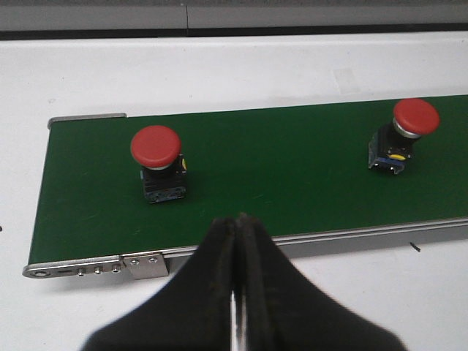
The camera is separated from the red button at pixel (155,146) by 28.4 cm.
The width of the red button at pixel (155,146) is 3.9 cm.
